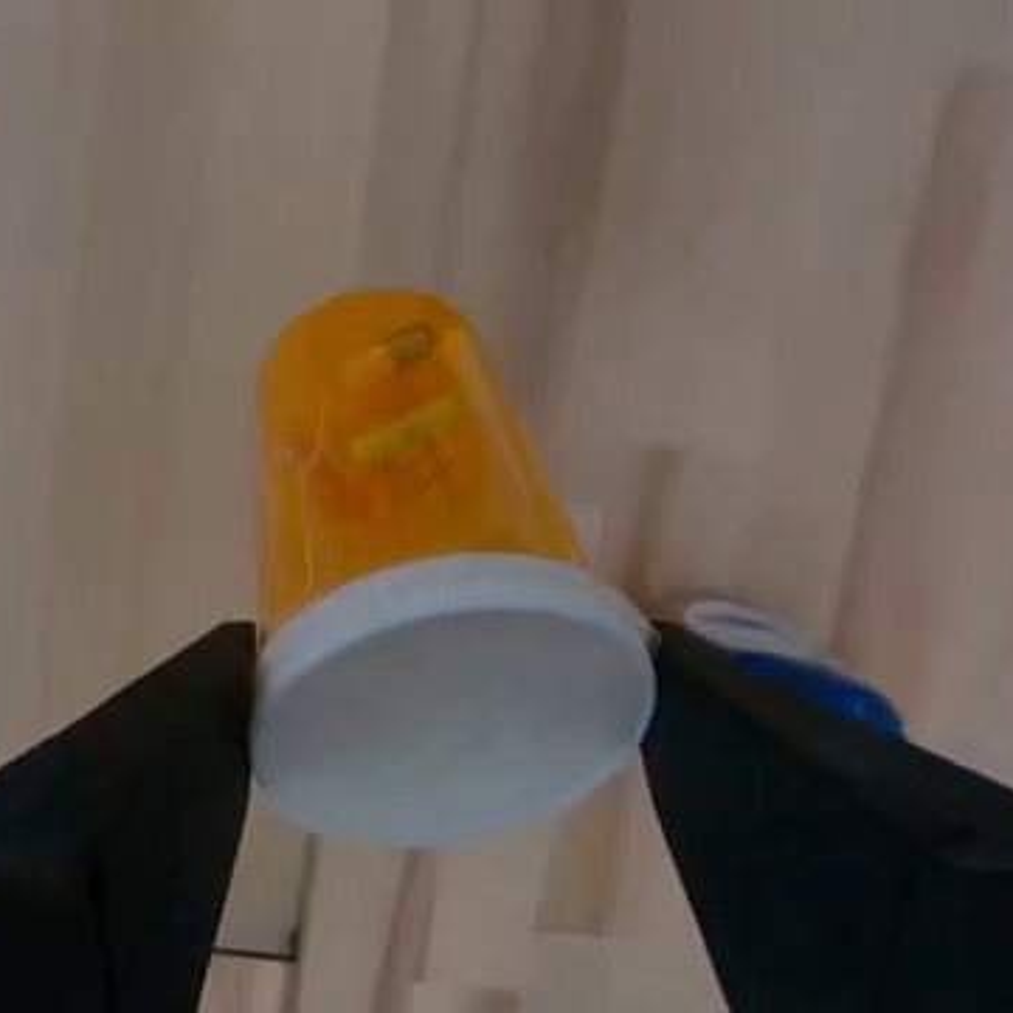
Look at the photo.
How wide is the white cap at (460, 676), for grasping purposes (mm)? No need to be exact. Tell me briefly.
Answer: 42 millimetres wide.
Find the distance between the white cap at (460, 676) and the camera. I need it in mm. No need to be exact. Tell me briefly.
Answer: That's 94 millimetres.
